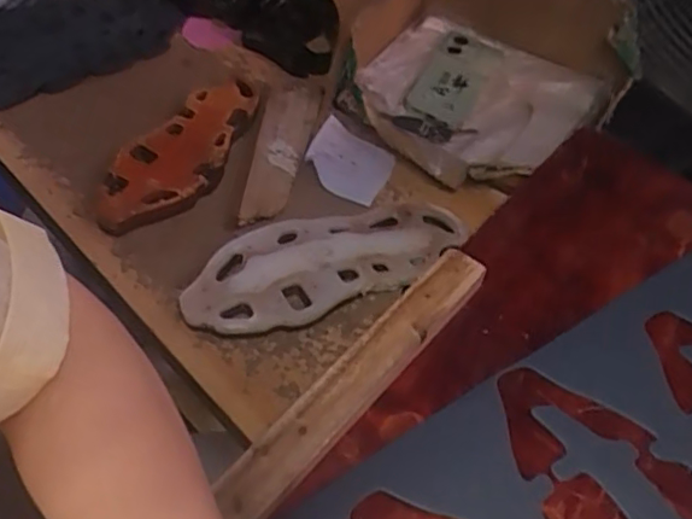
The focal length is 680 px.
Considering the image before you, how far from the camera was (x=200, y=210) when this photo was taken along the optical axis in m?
0.742

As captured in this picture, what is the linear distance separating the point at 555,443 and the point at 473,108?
482 mm

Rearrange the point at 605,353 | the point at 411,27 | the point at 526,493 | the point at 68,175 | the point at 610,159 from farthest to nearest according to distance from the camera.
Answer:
the point at 411,27 → the point at 68,175 → the point at 610,159 → the point at 605,353 → the point at 526,493

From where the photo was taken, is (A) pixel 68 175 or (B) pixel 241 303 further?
(A) pixel 68 175

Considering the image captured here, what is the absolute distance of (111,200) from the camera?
695 millimetres

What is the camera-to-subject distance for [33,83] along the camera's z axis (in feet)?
2.731

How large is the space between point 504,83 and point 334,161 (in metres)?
0.236

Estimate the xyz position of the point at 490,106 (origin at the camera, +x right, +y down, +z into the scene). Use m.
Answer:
(0.174, -0.184, 0.831)

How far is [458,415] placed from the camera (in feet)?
1.497

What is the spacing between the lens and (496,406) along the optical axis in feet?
1.513

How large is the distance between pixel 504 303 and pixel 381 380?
0.127 metres

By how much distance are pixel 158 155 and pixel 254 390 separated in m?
0.295

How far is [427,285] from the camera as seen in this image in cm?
48.6

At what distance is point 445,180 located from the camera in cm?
77.6

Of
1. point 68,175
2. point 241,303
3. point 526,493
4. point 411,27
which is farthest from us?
point 411,27

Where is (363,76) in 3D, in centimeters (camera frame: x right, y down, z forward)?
(2.1, -22.6, 84.4)

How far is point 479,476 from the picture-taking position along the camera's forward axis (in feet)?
1.400

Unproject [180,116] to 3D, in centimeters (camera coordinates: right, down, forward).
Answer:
(-19.5, -16.8, 79.4)

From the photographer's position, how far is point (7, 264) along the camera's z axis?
26.4 centimetres

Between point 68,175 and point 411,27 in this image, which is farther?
point 411,27

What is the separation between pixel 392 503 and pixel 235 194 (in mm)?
430

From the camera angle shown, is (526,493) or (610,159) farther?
(610,159)

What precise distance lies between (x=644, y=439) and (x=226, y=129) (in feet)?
1.785
